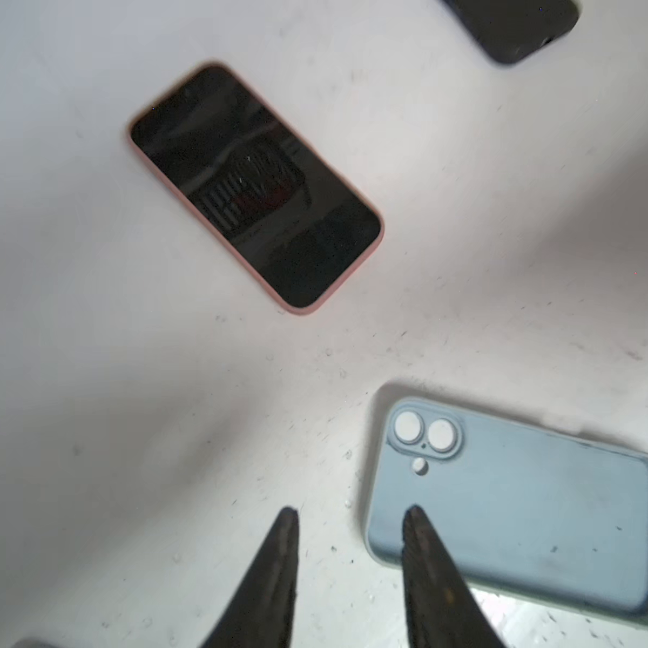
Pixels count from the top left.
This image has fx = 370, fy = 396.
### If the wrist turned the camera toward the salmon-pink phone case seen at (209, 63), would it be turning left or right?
left

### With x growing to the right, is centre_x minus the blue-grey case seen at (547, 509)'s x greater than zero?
no

